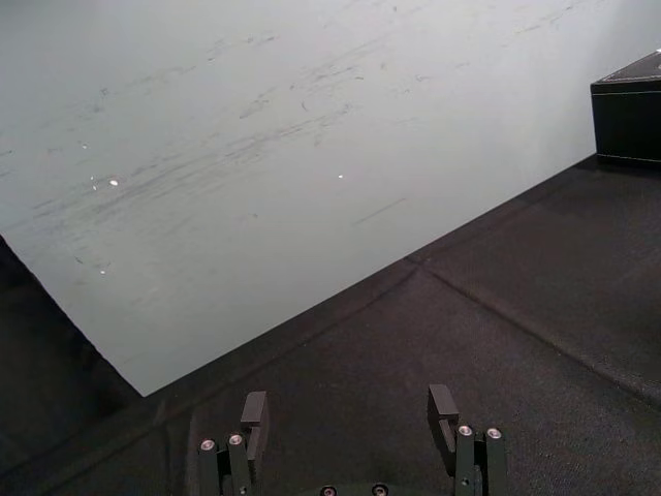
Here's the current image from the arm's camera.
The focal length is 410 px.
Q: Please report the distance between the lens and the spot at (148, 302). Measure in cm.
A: approx. 65.1 centimetres
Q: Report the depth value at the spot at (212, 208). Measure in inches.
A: approx. 24.9 inches
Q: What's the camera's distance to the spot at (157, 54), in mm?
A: approx. 580 millimetres
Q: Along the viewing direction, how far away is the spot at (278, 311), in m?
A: approx. 0.692 metres
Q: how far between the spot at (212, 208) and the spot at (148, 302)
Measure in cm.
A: approx. 18.4 centimetres
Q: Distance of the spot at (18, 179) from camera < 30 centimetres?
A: no
